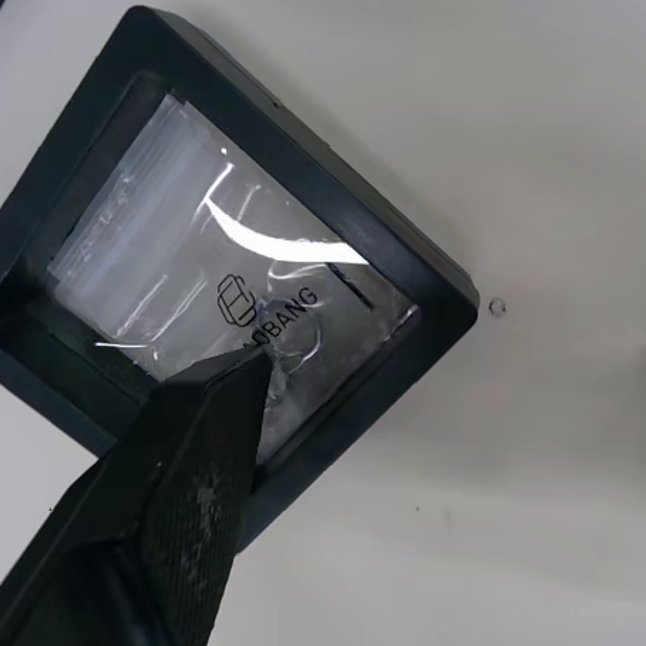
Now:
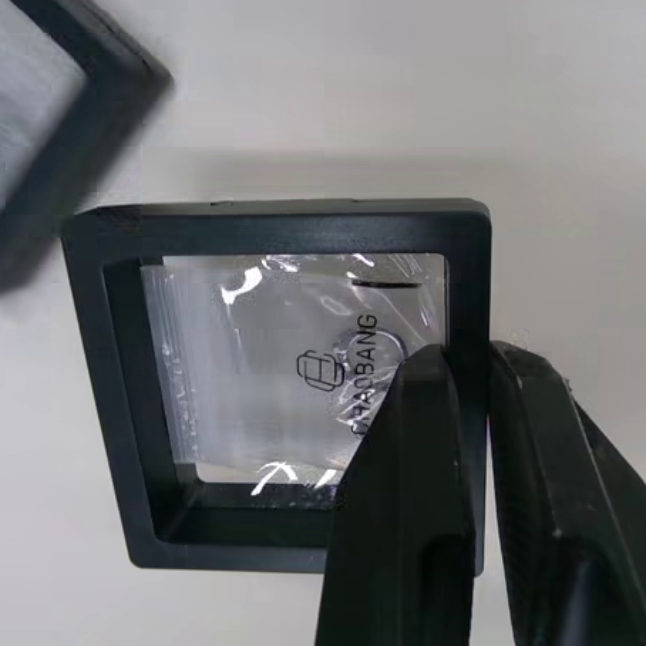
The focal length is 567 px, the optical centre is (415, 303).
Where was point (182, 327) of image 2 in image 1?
moved
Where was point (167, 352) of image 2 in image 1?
moved
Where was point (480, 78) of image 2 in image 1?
out of view
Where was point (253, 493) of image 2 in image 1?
moved
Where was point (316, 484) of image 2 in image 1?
hidden
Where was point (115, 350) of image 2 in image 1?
on the gripper
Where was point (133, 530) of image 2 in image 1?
on the gripper
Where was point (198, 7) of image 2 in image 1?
out of view
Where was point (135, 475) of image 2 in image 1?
on the gripper
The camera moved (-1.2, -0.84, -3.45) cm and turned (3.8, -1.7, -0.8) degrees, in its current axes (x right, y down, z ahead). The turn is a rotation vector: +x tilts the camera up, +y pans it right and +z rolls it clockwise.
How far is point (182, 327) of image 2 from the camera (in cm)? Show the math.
Match in image 1: it moved, so can't triangulate
Estimated depth: about 10.2 cm
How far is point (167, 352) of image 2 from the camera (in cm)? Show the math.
Match in image 1: it moved, so can't triangulate
Estimated depth: about 10.3 cm
